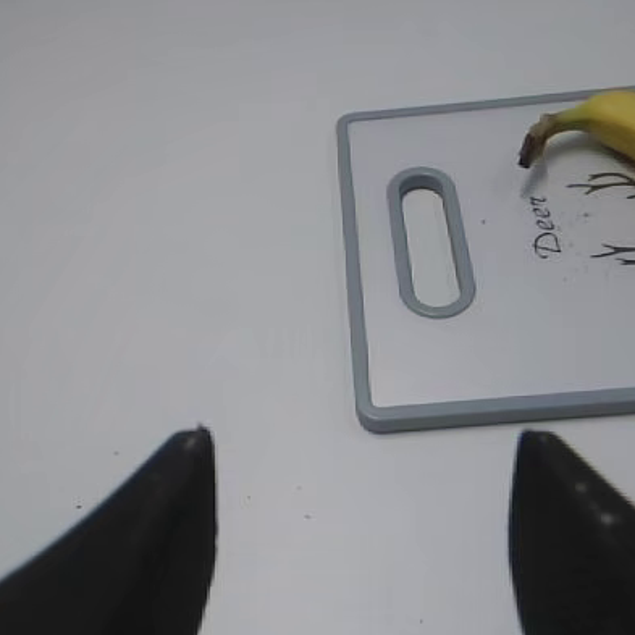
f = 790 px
Estimate how much forward motion is left before the fingertips draw even with the slot handle seen at (430,239).
Answer: 32.2 cm
Please report the left/right offset of the slot handle seen at (430,239) from the gripper.
Answer: right: 4.3 cm
